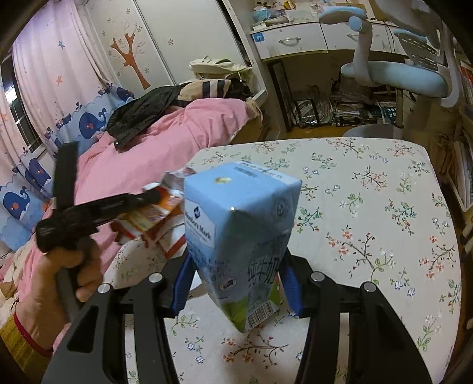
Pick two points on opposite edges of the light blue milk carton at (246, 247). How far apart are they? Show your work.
Physical size ≈ 5.3 cm
Edges: (185, 232), (283, 256)
Size in the image = sqrt((283 - 185)^2 + (256 - 232)^2) = 101 px
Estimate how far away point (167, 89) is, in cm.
74.4
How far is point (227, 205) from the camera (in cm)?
6.5
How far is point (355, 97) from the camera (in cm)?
97.7
